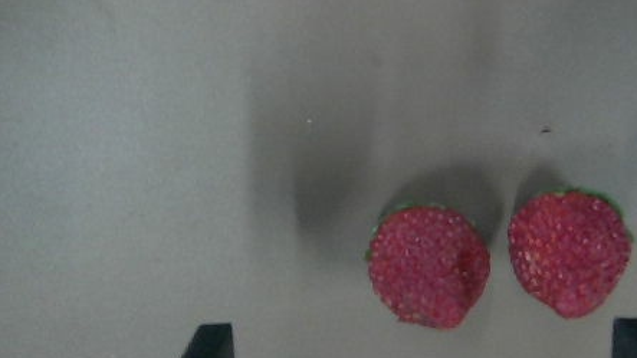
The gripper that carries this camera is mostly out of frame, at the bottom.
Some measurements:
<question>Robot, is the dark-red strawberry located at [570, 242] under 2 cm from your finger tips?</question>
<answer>no</answer>
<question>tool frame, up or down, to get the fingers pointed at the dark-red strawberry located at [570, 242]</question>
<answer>up</answer>
